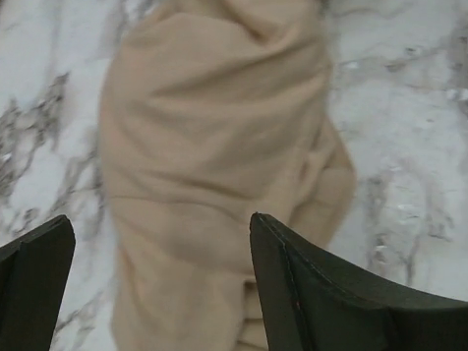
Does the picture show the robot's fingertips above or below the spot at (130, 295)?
Above.
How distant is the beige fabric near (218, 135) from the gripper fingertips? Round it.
10 centimeters.
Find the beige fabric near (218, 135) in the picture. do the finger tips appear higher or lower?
Lower.
